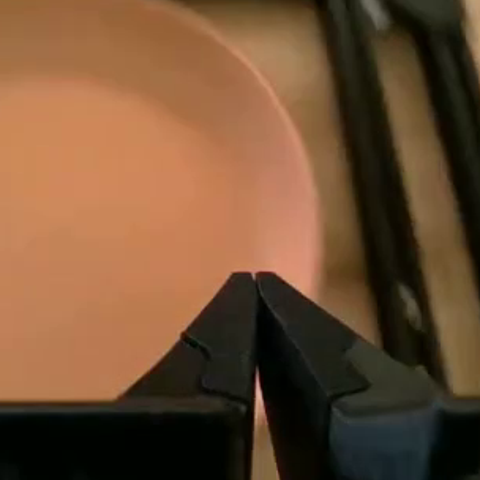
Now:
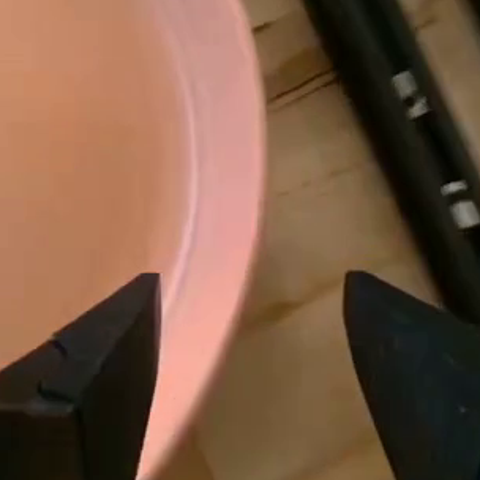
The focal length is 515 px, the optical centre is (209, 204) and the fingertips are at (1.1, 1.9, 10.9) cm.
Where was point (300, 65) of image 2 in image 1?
[347, 272]
